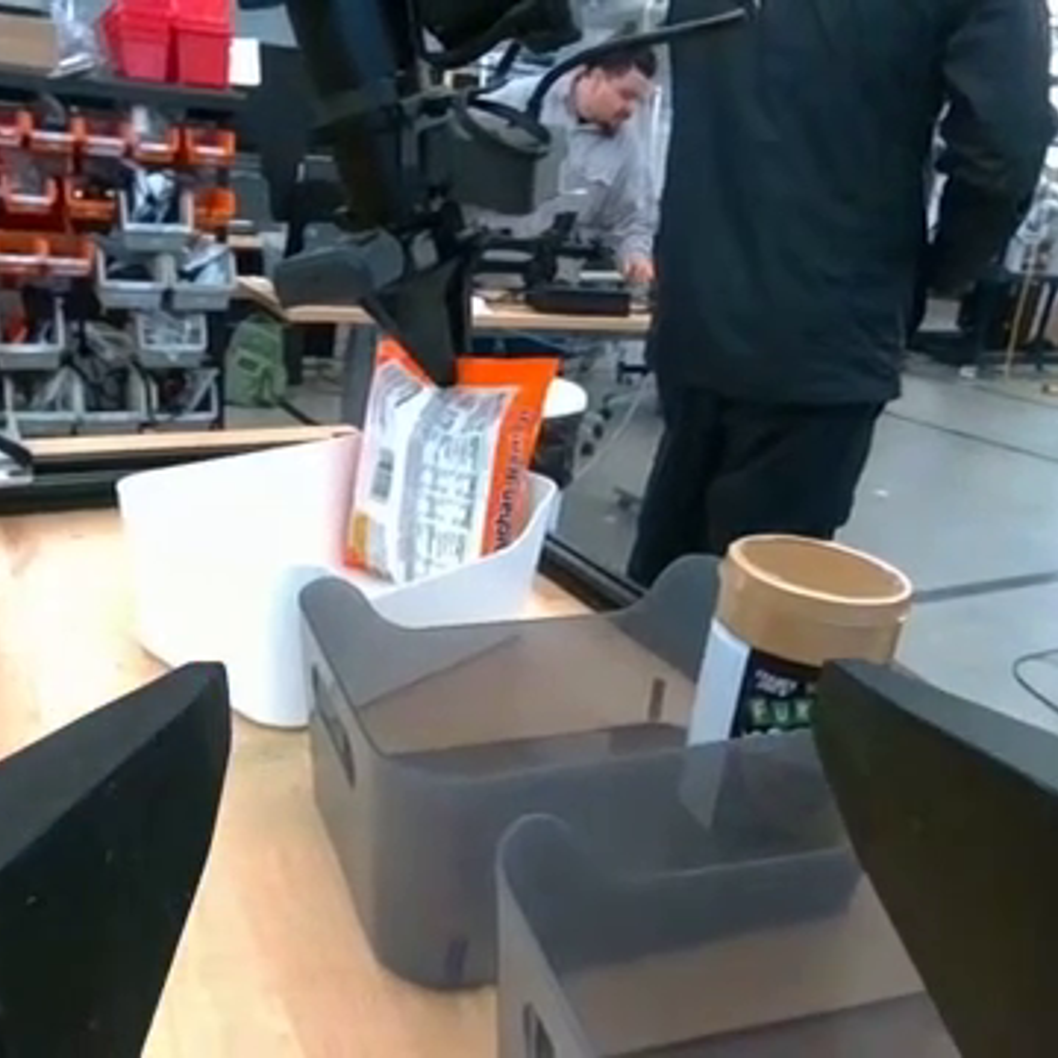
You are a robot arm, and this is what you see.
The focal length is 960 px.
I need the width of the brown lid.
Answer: Around 5.5 cm across.
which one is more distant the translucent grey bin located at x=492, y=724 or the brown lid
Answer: The more distant is the translucent grey bin.
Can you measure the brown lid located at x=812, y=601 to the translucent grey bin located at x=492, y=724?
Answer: Close to 16.4 cm.
